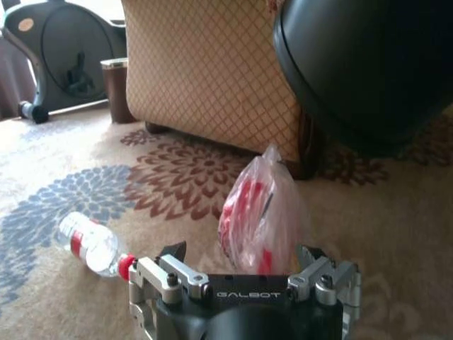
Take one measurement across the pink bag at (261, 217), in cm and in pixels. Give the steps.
Physical span: about 13.4 cm
Opposite edges: (219, 240), (300, 197)
Apparent span = sqrt((300 - 219)^2 + (240 - 197)^2) = 92 px
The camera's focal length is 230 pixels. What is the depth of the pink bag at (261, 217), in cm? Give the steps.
Depth = focal length * physical span / apparent span = 230 * 13.4 / 92 = 33.5 cm
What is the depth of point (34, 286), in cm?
41.6
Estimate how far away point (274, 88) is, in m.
0.598
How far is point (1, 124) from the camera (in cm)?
143.0
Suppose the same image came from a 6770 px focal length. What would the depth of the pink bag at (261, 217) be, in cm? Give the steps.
Depth = focal length * physical span / apparent span = 6770 * 13.4 / 92 = 986.1 cm
